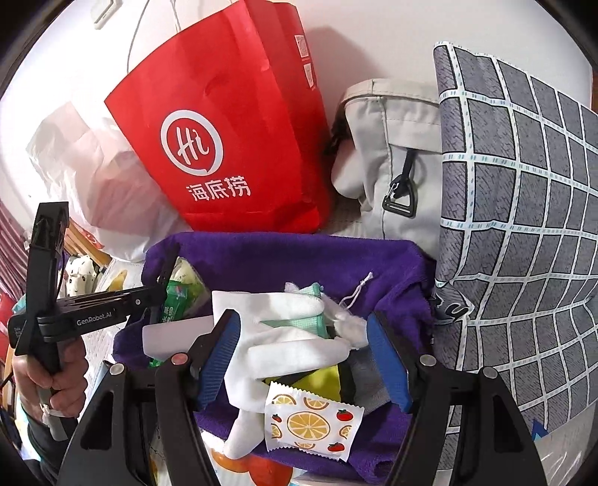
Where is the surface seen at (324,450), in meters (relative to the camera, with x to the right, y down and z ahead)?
(0.014, 0.136, 0.116)

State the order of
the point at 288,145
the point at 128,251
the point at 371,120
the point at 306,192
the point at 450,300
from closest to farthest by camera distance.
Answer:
the point at 450,300
the point at 371,120
the point at 288,145
the point at 306,192
the point at 128,251

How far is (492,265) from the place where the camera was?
0.414 feet

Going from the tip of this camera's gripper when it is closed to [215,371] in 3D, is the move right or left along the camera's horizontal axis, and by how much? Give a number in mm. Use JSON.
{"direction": "left", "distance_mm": 36}

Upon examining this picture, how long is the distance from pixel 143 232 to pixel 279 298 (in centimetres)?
28.3

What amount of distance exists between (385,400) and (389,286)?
96 millimetres

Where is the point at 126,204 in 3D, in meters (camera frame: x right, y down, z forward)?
(-0.274, -0.077, 0.274)

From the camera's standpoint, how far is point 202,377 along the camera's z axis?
0.066 metres

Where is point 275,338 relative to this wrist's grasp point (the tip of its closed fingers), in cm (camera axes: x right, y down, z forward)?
(-2.1, 2.3, 2.6)

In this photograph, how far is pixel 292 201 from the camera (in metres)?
0.243

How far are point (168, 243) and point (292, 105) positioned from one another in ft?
0.856

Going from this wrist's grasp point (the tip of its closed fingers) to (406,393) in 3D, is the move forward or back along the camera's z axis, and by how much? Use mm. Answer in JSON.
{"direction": "back", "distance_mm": 67}

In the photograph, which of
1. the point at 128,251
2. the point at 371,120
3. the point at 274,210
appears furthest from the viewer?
the point at 128,251

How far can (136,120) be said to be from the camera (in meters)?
0.183

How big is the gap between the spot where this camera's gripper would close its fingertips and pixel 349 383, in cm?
7.0

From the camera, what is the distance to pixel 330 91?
9.29 inches

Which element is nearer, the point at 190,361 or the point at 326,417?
the point at 190,361

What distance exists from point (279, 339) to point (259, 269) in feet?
0.414

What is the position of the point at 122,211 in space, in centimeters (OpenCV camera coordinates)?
(-28.1, -6.5, 27.0)

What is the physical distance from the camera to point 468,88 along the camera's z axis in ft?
0.284

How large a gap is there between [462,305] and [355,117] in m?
0.176

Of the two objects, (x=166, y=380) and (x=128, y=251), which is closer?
(x=166, y=380)

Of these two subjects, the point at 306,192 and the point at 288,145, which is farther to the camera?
the point at 306,192

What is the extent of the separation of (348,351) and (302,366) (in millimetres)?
32

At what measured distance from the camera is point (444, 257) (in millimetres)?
137

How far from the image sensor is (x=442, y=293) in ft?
0.470

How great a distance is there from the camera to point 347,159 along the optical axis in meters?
0.227
